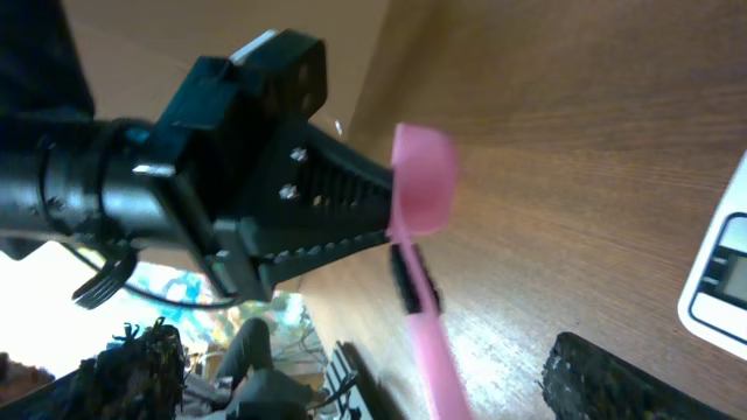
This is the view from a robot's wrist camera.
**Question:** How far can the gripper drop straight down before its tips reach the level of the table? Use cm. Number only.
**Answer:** 19.8

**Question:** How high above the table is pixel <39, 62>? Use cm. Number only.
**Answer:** 31.3

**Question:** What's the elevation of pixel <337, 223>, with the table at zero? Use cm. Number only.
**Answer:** 19.7

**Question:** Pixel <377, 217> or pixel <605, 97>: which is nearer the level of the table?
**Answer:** pixel <605, 97>

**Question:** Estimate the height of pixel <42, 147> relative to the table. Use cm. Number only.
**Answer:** 30.7

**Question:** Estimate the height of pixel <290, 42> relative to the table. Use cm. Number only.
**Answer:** 22.7

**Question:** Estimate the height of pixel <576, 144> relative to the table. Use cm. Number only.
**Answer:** 0.0

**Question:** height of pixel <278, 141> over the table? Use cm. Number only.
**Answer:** 22.3

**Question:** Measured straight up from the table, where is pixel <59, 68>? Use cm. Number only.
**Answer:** 30.8

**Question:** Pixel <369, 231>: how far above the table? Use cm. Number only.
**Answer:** 18.1

